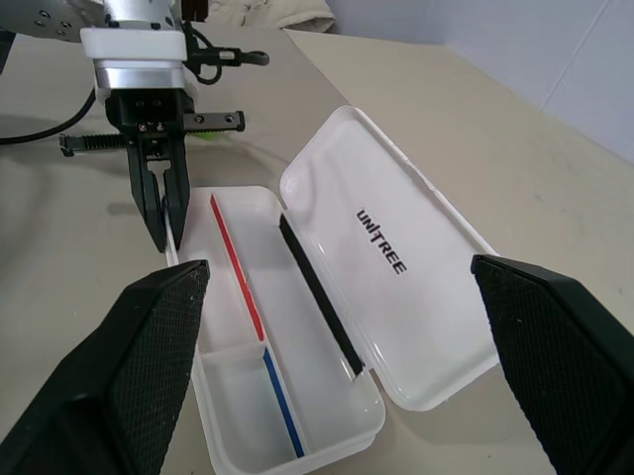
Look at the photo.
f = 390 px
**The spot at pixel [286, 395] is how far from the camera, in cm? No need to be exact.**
21 cm

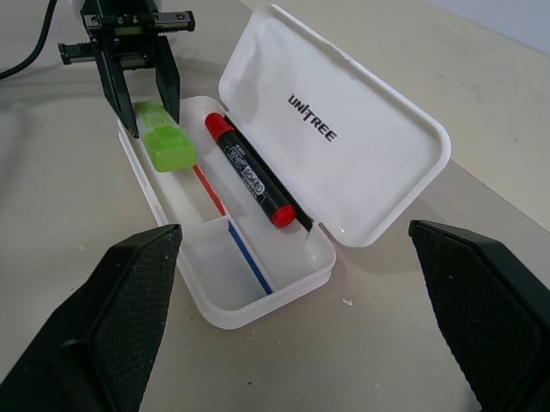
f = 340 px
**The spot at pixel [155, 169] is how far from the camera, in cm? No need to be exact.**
27 cm

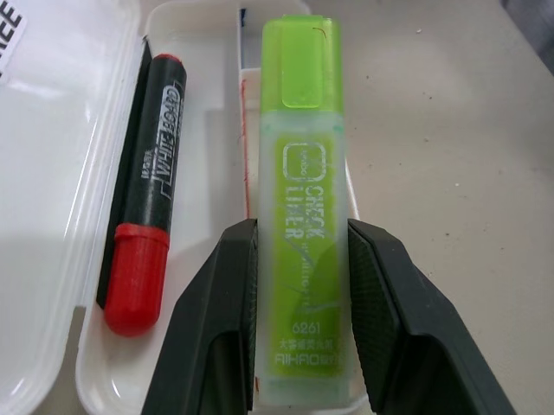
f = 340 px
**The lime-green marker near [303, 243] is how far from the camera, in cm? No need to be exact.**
8 cm

